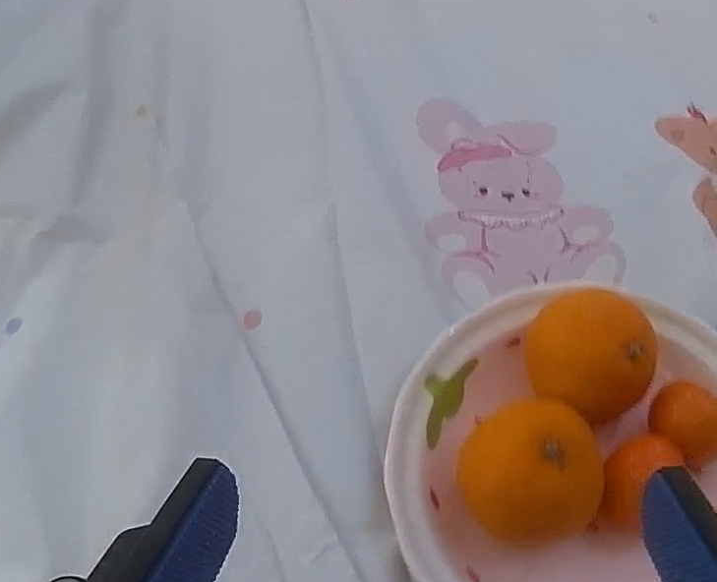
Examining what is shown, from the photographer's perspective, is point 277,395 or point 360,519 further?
point 277,395

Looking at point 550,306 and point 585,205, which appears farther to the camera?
point 585,205

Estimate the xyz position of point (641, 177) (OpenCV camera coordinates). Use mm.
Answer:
(179, -74, 352)

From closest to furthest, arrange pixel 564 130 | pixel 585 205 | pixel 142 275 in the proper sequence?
pixel 142 275 < pixel 585 205 < pixel 564 130

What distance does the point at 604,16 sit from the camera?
45.5 centimetres

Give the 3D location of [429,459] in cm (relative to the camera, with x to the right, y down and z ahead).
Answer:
(3.0, 7.3, 25.6)

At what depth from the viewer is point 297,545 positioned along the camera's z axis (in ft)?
0.762

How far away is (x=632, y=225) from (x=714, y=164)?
0.096 meters

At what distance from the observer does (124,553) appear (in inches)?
3.31

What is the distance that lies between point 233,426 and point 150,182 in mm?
164

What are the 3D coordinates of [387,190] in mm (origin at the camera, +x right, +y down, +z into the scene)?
(16, -59, 349)

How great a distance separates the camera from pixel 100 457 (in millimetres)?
246

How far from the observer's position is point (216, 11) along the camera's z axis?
43.6 centimetres

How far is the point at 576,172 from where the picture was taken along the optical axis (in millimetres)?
358

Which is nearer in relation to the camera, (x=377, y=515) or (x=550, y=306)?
(x=377, y=515)

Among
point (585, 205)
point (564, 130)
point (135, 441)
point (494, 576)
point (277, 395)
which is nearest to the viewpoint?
point (494, 576)

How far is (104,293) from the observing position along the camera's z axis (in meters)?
0.301

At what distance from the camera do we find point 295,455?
256mm

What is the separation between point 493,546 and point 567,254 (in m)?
0.169

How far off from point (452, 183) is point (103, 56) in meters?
0.263

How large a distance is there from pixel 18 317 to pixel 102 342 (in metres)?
0.058

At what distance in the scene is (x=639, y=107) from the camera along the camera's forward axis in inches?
15.30

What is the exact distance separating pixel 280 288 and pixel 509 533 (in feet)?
0.536
